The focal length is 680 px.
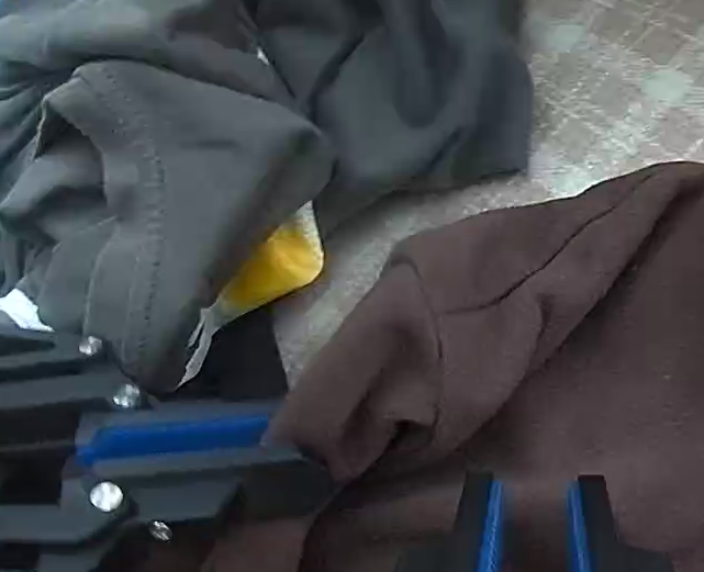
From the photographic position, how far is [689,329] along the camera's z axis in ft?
0.468

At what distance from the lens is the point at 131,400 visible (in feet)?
0.538

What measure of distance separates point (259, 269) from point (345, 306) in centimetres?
3.3

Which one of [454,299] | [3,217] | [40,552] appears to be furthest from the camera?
[3,217]

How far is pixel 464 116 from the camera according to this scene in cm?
21.6

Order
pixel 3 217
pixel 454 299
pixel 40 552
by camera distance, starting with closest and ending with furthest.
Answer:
pixel 40 552 < pixel 454 299 < pixel 3 217

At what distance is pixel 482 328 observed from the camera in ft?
0.486

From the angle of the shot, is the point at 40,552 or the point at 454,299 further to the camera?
the point at 454,299

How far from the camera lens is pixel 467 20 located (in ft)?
0.724

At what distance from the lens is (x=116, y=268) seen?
209 millimetres

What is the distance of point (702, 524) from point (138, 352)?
0.167m

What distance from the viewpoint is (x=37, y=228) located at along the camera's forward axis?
22.6 centimetres

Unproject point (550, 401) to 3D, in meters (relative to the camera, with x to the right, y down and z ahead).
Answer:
(0.046, 0.027, 0.152)

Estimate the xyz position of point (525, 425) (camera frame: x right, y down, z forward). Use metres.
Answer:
(0.040, 0.033, 0.151)

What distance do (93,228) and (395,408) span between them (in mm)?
132

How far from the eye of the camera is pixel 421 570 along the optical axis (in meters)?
0.094

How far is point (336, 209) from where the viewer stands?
0.238 m

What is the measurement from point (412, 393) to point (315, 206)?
0.355 feet

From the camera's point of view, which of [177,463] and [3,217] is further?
[3,217]

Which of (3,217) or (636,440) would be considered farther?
(3,217)

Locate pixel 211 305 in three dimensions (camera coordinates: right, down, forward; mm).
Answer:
(-50, 6, 234)

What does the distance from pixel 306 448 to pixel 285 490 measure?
1.1 centimetres
